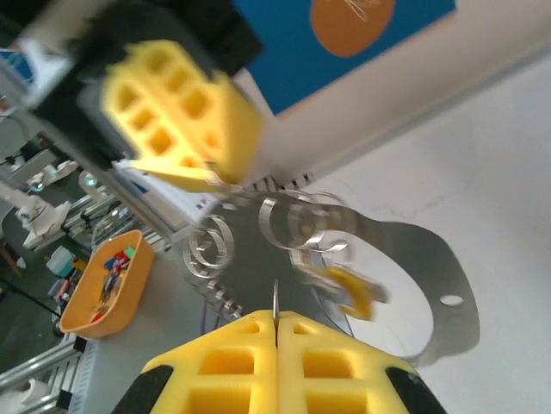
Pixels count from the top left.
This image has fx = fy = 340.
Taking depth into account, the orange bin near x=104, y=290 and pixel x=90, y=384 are 0.221 meters apart.
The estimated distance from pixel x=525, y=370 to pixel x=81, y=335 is 0.757 meters.
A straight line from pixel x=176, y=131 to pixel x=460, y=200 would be 0.517 meters long.
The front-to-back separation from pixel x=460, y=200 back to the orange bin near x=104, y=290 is 0.276 meters.
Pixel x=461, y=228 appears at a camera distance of 0.494 meters.
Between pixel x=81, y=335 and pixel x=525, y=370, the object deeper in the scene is pixel x=81, y=335.
